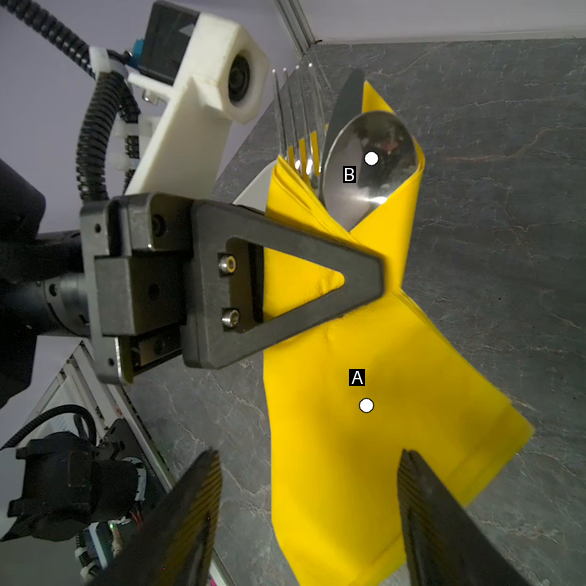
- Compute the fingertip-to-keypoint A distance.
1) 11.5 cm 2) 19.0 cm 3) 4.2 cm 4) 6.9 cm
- 3) 4.2 cm
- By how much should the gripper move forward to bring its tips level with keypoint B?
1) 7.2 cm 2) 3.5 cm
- 1) 7.2 cm
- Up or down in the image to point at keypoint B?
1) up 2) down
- 1) up
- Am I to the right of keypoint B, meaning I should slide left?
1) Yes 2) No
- 2) No
